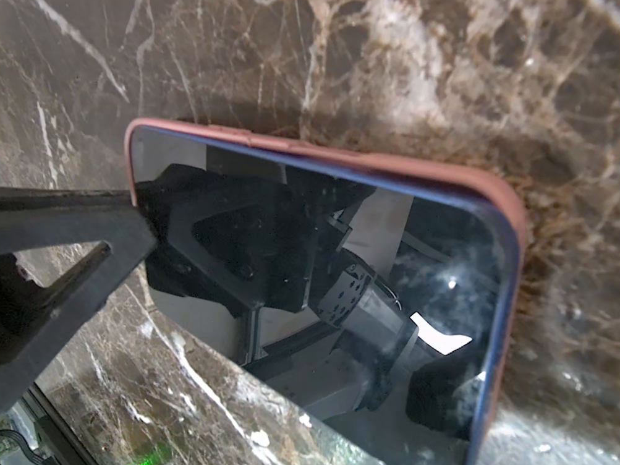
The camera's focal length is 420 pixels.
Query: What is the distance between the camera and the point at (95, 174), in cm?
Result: Around 22.6 cm.
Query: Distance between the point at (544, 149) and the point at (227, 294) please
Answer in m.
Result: Looks like 0.110 m.
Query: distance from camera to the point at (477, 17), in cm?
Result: Roughly 8.7 cm from the viewpoint.
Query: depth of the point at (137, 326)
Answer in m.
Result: Roughly 0.237 m.
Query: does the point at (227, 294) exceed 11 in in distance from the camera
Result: Nope.
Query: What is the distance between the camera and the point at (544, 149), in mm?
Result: Maybe 82 mm.
